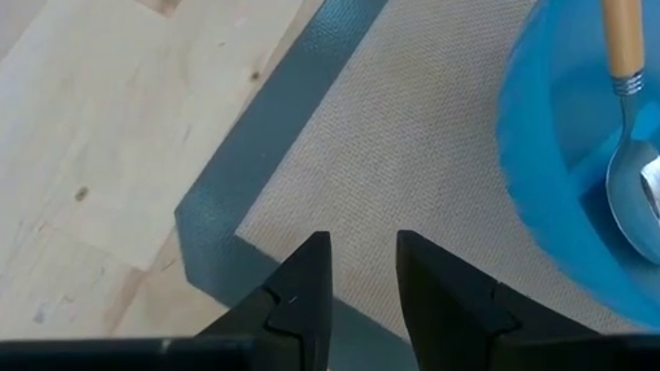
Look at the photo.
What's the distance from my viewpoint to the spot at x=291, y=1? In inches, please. 7.7 in
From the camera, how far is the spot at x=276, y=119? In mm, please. 186 mm
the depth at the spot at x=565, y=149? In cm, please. 20.5 cm
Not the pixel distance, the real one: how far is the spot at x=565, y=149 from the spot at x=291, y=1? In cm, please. 15.0 cm
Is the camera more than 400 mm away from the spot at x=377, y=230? no
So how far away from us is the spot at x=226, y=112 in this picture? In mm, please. 183 mm
